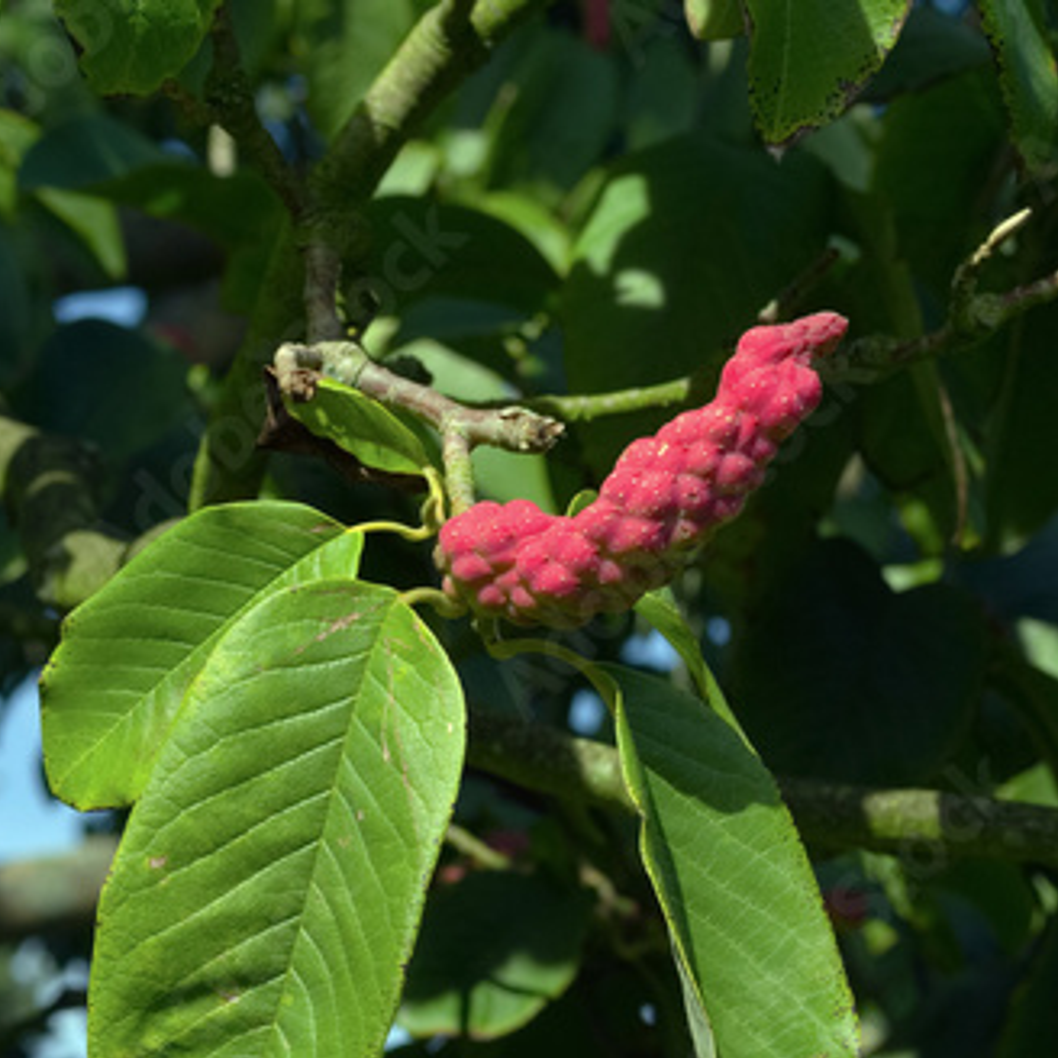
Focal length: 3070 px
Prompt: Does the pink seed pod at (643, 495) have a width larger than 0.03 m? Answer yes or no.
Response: No

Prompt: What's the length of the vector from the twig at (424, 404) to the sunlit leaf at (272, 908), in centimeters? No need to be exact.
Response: Close to 10 cm.

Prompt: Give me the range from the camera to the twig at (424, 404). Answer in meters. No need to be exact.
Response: It's roughly 0.54 m from the lens.

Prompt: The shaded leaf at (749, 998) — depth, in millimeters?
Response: About 518 mm from the camera.

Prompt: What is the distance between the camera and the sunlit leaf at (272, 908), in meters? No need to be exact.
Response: 0.50 m or so.

